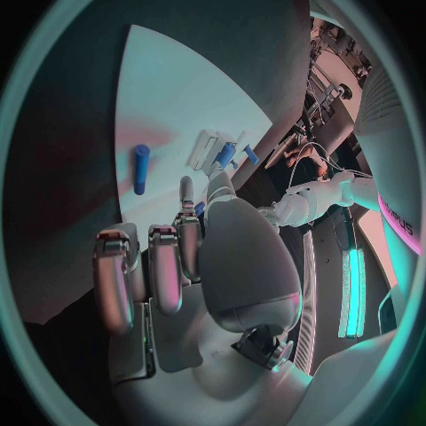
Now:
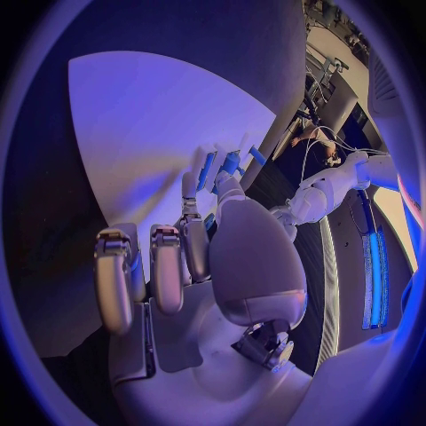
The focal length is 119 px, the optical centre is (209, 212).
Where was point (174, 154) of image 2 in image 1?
[184, 130]
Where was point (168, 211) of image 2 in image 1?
[167, 182]
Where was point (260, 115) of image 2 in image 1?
[258, 120]
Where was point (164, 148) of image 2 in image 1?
[178, 122]
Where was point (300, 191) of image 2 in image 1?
[286, 196]
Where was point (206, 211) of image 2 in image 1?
[197, 197]
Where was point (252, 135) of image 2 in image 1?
[249, 134]
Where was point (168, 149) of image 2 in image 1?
[180, 124]
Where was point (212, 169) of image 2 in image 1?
[211, 154]
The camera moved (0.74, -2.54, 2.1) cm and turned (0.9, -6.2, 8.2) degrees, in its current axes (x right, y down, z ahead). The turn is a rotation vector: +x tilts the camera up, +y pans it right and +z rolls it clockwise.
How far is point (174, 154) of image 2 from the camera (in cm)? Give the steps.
In image 1: (184, 130)
Lens distortion: too large to triangulate
Estimated depth ≈ 10.6 cm
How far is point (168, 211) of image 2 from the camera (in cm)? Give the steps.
In image 1: (167, 182)
Lens distortion: too large to triangulate
Estimated depth ≈ 16.4 cm
